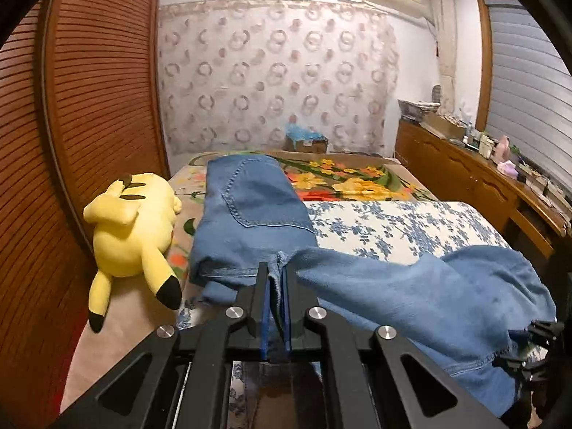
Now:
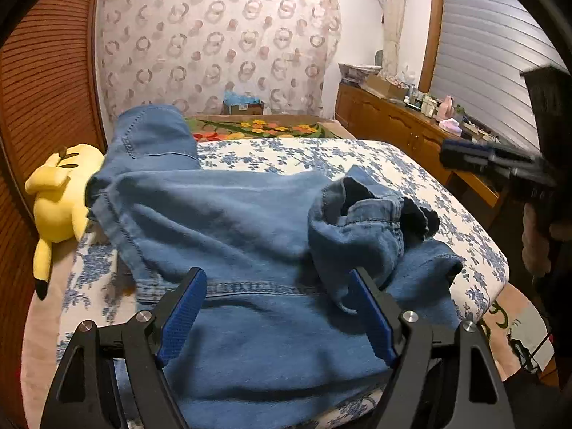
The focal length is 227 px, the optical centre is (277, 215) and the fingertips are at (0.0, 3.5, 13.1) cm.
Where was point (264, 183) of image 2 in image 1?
[407, 276]
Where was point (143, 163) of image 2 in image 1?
[258, 235]
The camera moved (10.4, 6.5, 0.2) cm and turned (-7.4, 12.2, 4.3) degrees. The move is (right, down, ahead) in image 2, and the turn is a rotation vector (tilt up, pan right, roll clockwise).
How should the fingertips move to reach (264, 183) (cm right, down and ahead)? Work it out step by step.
Match in image 1: (407, 276)
Lens distortion: too large to triangulate
Estimated depth ≈ 24.0 cm
Right of the camera = (x - centre x) * depth / focal length = (264 - 277) * 24.0 / 227 = -1.4 cm
Down from the camera = (y - centre y) * depth / focal length = (183 - 215) * 24.0 / 227 = -3.4 cm
From the fingertips = (right, down, depth) - fingertips = (-1.4, -3.4, 24.0) - (0.0, 3.5, 13.1) = (-1.4, -6.9, 10.9) cm
If I closed now, would that point be between the fingertips? no
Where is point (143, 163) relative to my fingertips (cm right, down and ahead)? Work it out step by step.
Match in image 1: (258, 235)
Lens distortion: too large to triangulate
Estimated depth ≈ 25.8 cm
Right of the camera ≈ -17.9 cm
Down from the camera ≈ -6.9 cm
From the fingertips = (right, down, depth) - fingertips = (-17.9, -6.9, 25.8) - (0.0, 3.5, 13.1) = (-17.9, -10.4, 12.7) cm
If I closed now, would that point be between the fingertips? no
